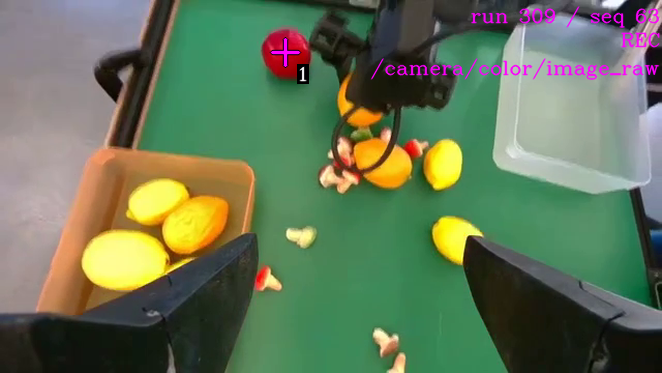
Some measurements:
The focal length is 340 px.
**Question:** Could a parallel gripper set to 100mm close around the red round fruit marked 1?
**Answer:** Yes.

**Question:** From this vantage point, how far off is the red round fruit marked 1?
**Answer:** Approx. 457mm.

